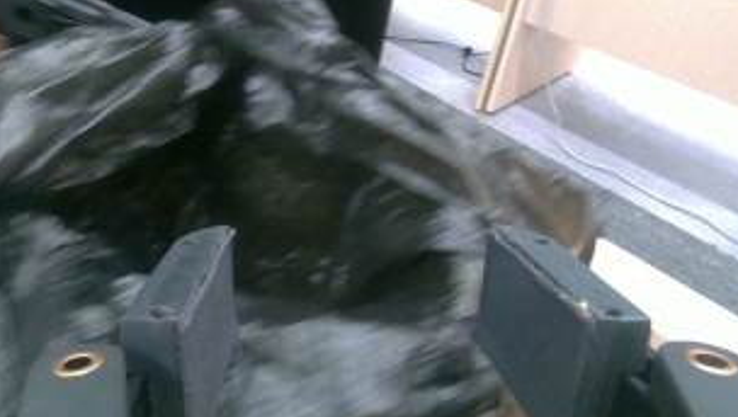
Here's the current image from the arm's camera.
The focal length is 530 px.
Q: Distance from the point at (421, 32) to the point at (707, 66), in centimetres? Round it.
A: 112 centimetres
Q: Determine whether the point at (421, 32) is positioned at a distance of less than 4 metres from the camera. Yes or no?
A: yes
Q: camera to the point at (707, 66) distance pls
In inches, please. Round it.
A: 55 inches
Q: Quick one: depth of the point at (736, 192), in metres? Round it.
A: 1.68 metres
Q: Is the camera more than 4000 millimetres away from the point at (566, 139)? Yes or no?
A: no
